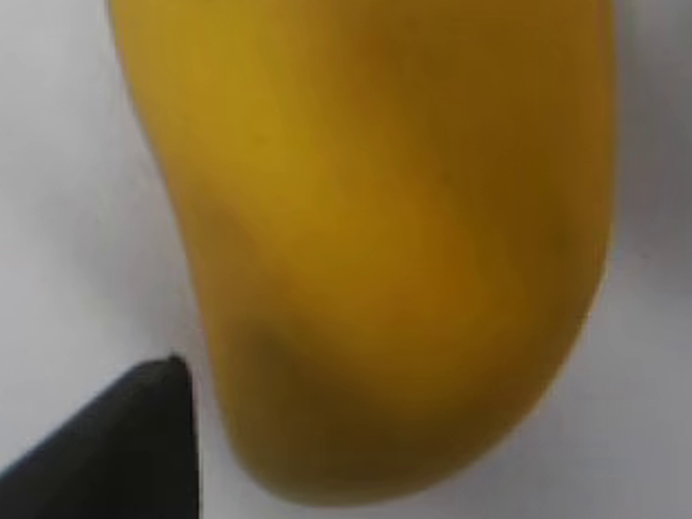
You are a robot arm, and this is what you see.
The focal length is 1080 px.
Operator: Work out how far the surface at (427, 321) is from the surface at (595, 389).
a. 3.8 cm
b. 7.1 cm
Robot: b
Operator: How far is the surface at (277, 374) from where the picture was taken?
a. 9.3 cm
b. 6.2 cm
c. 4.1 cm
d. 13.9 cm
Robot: d
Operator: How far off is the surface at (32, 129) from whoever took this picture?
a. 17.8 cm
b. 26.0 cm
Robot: a
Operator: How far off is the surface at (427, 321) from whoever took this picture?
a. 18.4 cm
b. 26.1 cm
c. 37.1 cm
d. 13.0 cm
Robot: d
